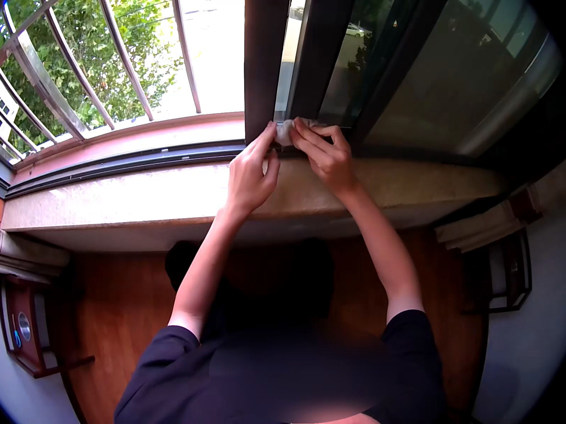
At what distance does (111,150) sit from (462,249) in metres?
1.692

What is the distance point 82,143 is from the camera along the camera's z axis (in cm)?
43.5

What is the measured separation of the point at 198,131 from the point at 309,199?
1.054 ft

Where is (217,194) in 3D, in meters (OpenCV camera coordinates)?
(-0.132, -0.035, 0.421)

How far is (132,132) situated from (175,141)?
0.523 feet

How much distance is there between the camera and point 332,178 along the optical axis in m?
0.383

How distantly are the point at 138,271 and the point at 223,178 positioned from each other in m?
0.813

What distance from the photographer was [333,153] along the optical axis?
36.4cm

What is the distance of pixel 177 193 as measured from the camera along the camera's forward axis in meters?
0.414

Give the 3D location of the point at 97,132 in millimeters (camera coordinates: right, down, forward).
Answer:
(-543, -236, 432)

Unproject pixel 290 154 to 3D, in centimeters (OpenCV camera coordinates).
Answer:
(1.7, -12.8, 47.4)

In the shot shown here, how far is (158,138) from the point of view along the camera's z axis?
0.472 m

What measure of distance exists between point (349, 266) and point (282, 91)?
2.736ft

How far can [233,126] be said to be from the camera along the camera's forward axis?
0.498 metres

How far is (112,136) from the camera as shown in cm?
45.8

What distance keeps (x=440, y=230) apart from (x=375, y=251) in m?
0.829

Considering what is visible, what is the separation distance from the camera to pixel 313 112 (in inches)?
14.26

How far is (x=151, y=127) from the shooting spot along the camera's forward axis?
0.487 m
